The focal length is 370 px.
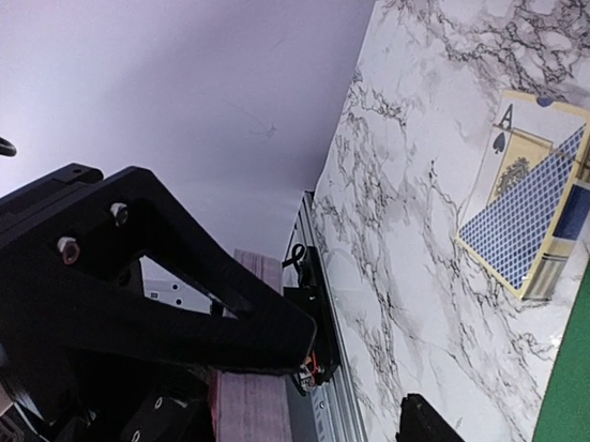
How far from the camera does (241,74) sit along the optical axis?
49.5 cm

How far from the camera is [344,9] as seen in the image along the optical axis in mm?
439

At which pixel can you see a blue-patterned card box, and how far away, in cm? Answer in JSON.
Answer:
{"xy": [532, 207], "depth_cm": 14.4}

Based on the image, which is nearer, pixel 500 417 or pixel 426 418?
pixel 426 418

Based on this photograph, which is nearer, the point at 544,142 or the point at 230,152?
the point at 544,142

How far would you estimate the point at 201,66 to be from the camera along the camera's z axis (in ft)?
1.58

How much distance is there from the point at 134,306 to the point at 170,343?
11 millimetres

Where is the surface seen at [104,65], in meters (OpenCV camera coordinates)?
(-0.279, -0.228, 0.459)

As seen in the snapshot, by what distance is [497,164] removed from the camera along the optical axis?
0.555ft

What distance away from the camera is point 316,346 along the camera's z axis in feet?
1.46

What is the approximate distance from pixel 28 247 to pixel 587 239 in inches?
7.87

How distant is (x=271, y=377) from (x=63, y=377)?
0.08 m

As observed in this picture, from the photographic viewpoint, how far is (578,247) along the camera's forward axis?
0.13 m

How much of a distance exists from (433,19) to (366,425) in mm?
371

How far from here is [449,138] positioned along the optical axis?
247 mm

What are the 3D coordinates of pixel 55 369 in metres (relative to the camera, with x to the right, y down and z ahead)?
(-0.076, 0.046, 0.093)

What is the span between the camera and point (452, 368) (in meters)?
0.21

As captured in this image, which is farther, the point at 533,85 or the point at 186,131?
the point at 186,131
